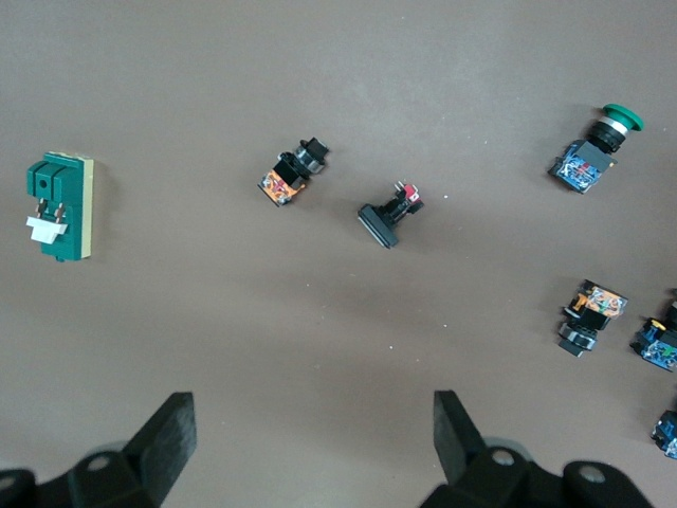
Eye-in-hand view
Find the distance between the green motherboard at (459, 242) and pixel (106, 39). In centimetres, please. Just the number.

not in this picture

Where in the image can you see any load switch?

(60, 206)

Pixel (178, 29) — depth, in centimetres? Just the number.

42.6

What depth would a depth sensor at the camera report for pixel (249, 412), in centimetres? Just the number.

53.0

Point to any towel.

no towel in view

